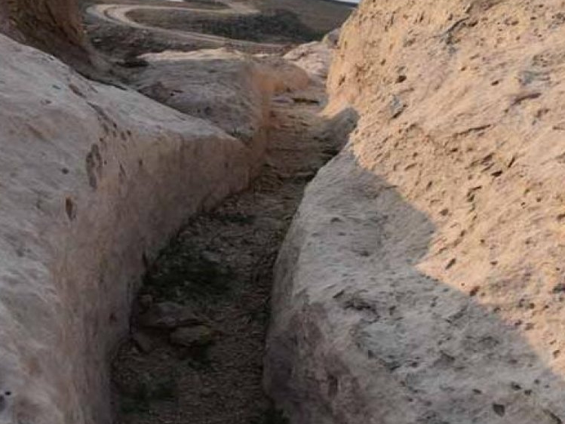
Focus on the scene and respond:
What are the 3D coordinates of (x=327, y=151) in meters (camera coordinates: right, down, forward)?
(0.52, -0.70, 9.27)

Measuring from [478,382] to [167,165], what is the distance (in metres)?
3.67

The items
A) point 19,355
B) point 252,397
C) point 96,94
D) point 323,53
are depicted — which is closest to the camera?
point 19,355

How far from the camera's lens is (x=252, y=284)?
633cm

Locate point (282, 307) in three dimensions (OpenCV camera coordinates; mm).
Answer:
(0, 626, 5276)

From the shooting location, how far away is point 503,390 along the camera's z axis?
362cm

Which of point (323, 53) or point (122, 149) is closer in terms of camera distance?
point (122, 149)

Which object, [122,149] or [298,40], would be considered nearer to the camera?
[122,149]

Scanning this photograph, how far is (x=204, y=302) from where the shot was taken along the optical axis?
19.8ft

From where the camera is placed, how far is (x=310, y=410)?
448 centimetres

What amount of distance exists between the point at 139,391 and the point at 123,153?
166 cm

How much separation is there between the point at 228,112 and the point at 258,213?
169 cm

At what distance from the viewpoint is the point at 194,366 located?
17.6ft

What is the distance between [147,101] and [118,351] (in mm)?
3073

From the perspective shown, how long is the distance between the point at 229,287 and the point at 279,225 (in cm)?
128

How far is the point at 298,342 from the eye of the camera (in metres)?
4.77

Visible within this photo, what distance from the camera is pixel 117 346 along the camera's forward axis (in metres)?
5.26

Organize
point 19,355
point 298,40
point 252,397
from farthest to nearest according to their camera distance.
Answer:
1. point 298,40
2. point 252,397
3. point 19,355

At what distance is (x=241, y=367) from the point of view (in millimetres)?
5370

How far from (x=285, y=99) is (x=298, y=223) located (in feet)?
21.8

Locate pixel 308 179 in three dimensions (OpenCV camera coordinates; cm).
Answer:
(29, -36, 882)

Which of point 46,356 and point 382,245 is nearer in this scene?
point 46,356

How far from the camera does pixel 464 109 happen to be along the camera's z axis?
5.39m
